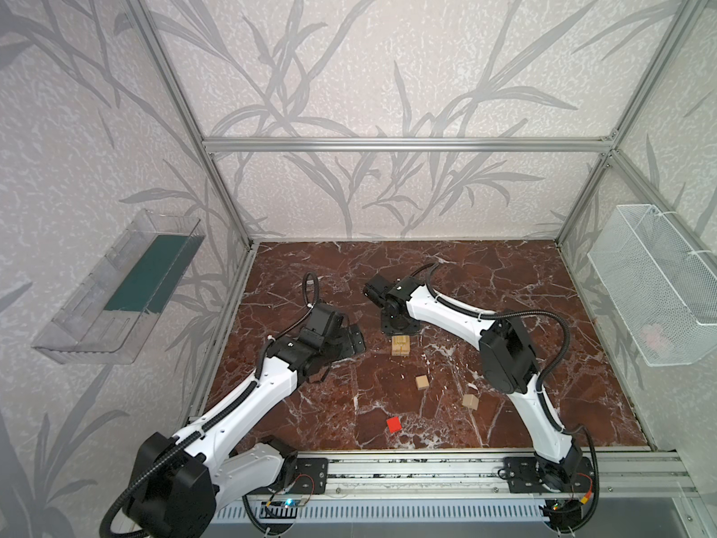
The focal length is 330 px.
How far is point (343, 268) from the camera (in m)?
1.16
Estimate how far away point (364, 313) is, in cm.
103.7
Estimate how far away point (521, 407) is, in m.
0.61
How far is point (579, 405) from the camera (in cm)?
86.5
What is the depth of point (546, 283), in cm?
112.1
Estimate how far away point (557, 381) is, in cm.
90.4
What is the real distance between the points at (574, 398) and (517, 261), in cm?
48.8
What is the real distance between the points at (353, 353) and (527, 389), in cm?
36.2
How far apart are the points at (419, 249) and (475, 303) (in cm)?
29.4
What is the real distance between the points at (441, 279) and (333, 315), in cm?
56.4
